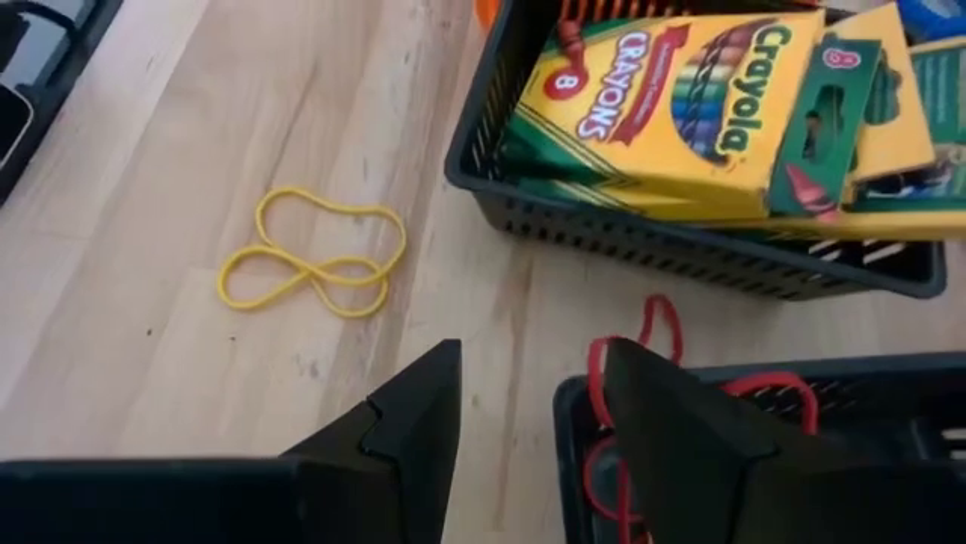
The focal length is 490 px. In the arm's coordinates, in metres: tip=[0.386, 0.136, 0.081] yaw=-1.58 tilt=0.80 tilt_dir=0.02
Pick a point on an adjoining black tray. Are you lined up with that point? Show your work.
Adjoining black tray: at (891, 398)
Where the gripper would land if lowered straight down: (519, 414)
Offset right in the image ≈ 0.121 m
Offset up in the image ≈ 0.001 m
Image right, in the arm's axes = (cos(yaw), sin(yaw)) = (cos(-1.58), sin(-1.58)) = (-0.009, -1.000)
Image up, in the arm's axes = (-sin(yaw), cos(yaw)) = (1.000, -0.009)
Move = offset right × image right + offset up × image up = 0.121 × (-0.009, -1.000) + 0.001 × (1.000, -0.009) = (0.000, -0.121) m
Target = tip + move = (0.386, 0.136) + (0.000, -0.121) = (0.386, 0.015) m
Length of the move = √(0.000² + (-0.121)²) = 0.121 m
Lined up (within 0.02 m)? 0.121 ≥ 0.02, so no
